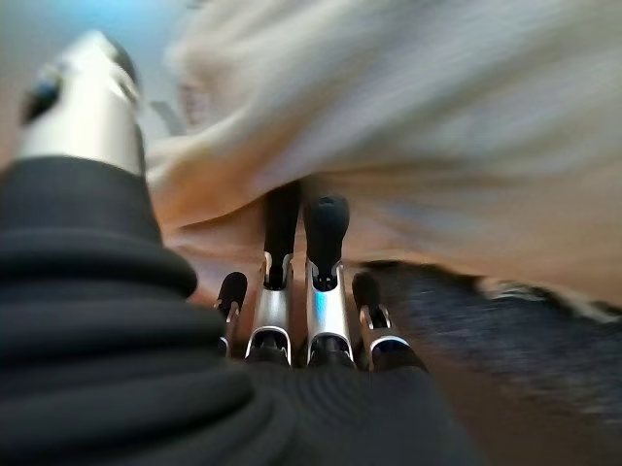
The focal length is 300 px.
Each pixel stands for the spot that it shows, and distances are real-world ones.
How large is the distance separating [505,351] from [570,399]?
0.135 ft

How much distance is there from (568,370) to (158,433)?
238 mm

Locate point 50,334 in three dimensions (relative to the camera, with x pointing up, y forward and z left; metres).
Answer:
(-0.016, 0.043, 0.032)

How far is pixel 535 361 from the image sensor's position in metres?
0.186

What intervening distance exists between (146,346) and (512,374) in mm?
220

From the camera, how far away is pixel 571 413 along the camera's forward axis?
0.585 ft

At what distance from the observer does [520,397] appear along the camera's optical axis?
0.183 meters

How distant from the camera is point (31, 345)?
42mm

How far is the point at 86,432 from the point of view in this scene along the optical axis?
4.0 centimetres

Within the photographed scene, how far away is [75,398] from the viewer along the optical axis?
41 millimetres

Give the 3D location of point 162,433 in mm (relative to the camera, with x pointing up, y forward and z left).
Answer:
(-32, 46, 18)

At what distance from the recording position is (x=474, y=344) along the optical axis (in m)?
0.191

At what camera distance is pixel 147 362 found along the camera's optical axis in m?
0.050

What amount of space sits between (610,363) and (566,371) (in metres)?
0.029

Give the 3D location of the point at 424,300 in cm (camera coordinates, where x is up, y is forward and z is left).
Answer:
(-5.6, 20.2, -8.9)

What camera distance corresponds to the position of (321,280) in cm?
11.7

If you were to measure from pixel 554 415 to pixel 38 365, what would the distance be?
250mm
